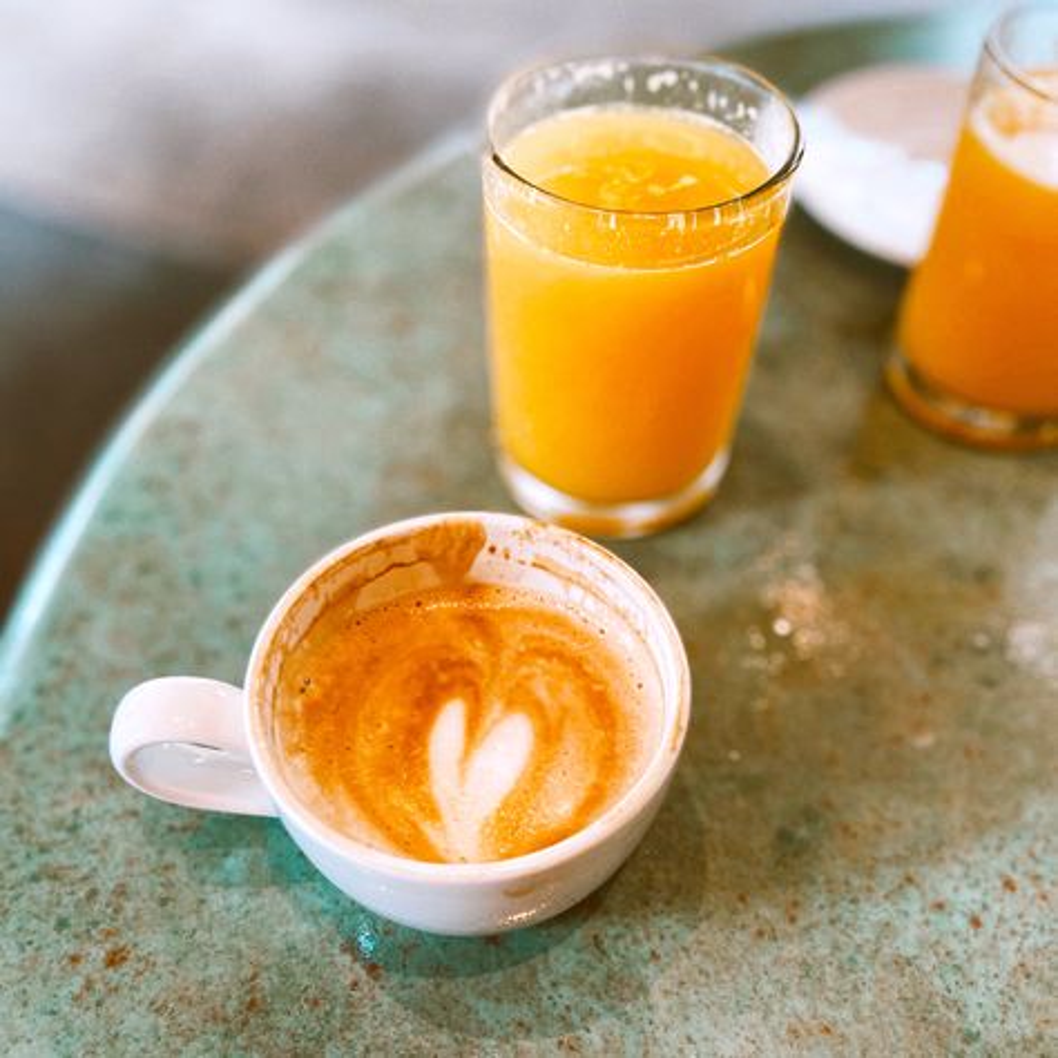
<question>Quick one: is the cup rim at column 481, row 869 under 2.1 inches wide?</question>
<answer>No</answer>
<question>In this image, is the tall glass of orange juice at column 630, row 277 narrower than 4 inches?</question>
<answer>Yes</answer>
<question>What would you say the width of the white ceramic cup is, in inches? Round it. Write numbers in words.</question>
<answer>Three inches</answer>
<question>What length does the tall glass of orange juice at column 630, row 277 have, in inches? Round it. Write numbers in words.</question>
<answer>Five inches</answer>
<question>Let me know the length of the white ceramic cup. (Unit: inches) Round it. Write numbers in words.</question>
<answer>Five inches</answer>
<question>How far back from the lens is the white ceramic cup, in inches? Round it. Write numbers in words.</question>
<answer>Fifteen inches</answer>
